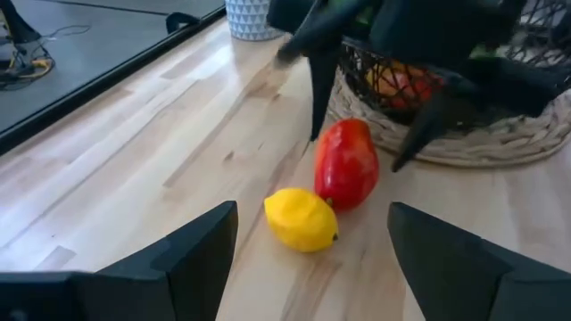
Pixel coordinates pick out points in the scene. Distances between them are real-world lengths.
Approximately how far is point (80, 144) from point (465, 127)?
48.8cm

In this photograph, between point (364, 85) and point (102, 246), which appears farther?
point (364, 85)

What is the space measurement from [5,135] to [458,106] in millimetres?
510

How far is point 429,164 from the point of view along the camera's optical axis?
356 mm

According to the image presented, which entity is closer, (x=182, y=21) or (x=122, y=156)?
(x=122, y=156)

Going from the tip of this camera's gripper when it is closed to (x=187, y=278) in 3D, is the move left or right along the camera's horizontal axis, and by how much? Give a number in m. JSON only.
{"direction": "left", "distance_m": 0.033}

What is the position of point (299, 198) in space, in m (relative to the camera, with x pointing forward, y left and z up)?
(0.262, -0.010, -0.031)

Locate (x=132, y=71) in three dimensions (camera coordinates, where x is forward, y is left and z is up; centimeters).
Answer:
(52.9, 28.7, 17.0)

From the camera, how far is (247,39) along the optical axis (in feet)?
2.179

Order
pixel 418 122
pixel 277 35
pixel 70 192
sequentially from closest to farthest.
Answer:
pixel 418 122 → pixel 70 192 → pixel 277 35

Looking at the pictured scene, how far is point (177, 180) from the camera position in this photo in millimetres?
320

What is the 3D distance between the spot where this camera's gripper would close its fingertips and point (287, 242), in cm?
14.8

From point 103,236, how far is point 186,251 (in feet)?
0.796

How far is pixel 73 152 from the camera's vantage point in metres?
0.351

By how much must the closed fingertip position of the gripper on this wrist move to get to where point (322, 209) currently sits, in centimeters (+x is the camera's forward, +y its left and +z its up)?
(14.6, -2.0, -2.2)

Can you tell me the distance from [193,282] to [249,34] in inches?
26.37

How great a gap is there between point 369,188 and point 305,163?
92 mm

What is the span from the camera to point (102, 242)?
0.252 m

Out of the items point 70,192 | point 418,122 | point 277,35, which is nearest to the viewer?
point 418,122

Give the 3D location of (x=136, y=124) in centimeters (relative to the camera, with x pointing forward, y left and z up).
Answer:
(40.6, 21.3, 5.6)

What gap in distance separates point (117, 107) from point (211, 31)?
1.225ft

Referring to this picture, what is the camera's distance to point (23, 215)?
0.274 meters

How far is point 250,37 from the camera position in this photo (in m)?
0.658

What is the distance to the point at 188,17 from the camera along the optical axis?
29.05 inches

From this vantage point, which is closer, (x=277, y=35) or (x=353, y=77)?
(x=353, y=77)

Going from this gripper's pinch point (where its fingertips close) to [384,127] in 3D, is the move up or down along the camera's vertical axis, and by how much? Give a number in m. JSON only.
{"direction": "up", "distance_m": 0.067}

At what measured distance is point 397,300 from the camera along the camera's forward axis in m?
0.227
